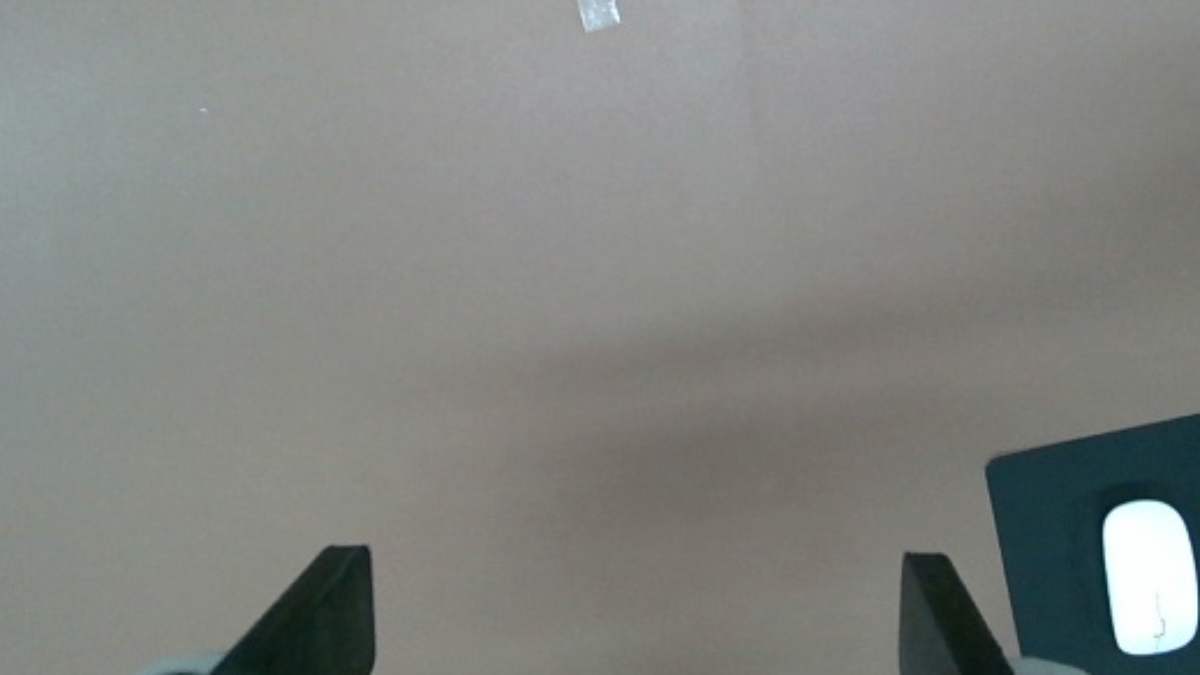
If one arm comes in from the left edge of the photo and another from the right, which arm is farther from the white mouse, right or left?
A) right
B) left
B)
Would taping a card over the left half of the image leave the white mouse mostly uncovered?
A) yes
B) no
A)
